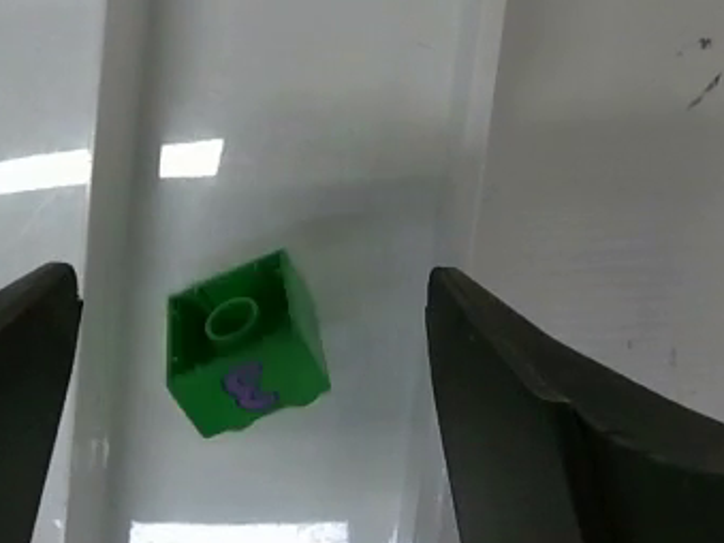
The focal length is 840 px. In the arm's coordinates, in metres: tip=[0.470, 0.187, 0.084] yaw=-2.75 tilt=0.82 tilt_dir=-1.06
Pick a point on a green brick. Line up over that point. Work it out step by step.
Green brick: at (246, 355)
Spot straight below the gripper: (285, 250)
Error right in the picture ≈ -0.004 m
Error up in the picture ≈ -0.018 m
Picture right, in the arm's axes = (cos(yaw), sin(yaw)) = (cos(-2.75), sin(-2.75)) = (-0.924, -0.382)
Picture up, in the arm's axes = (-sin(yaw), cos(yaw)) = (0.382, -0.924)
Move = error right · picture right + error up · picture up = -0.004 · (-0.924, -0.382) + (-0.018) · (0.382, -0.924) = (-0.003, 0.018) m
Target = tip + move = (0.470, 0.187) + (-0.003, 0.018) = (0.467, 0.205) m
Distance to move = √((-0.003)² + 0.018²) = 0.018 m
Lined up already (within 0.02 m)? 0.018 < 0.02, so yes
